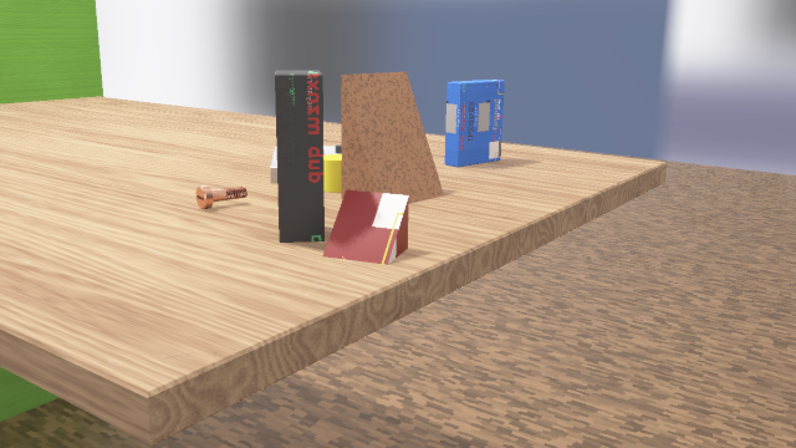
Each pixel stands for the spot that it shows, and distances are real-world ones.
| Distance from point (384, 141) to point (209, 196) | 7.1 inches |
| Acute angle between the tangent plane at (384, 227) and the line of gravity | 46 deg |
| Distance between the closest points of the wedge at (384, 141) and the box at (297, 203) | 3.3 inches |
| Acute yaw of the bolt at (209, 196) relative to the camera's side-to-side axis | 38 deg |
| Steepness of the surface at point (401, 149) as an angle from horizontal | 64 deg |
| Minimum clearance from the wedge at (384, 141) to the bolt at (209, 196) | 3.8 inches |
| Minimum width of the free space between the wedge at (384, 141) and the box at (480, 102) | 5.5 inches |
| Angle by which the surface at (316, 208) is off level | 90 deg |
